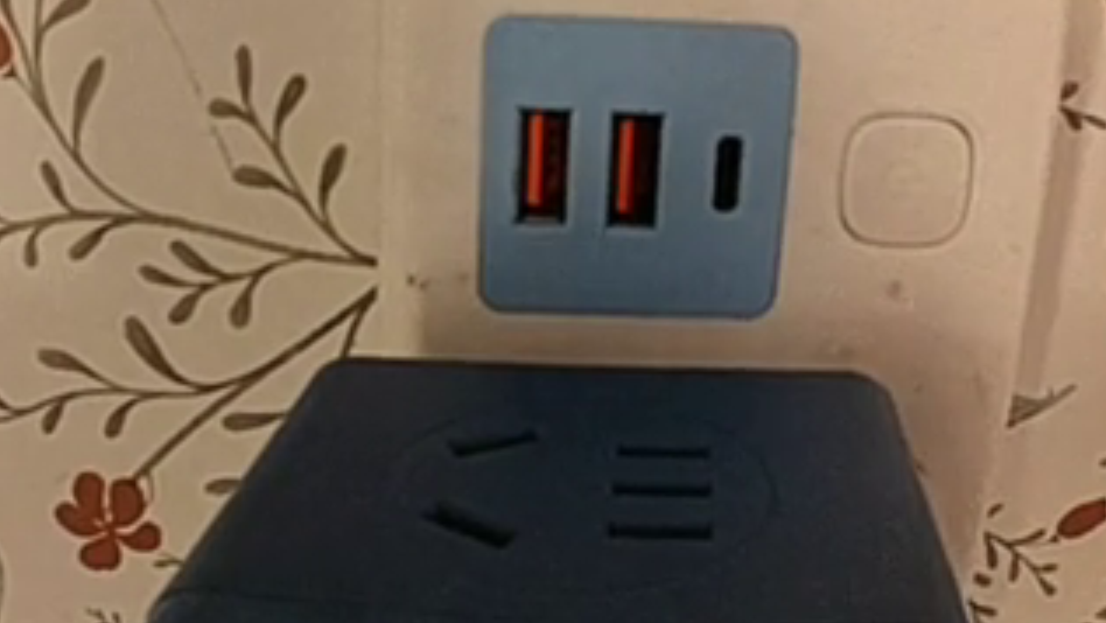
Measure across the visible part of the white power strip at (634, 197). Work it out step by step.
Physical span ~ 7.5 cm
Edge pixels: (385, 170), (1032, 242)
Span in the image = sqrt((1032 - 385)**2 + (242 - 170)**2) = 651 px
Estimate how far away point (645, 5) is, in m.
0.125
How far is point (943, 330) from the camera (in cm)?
13.4
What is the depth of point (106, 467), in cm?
17.5
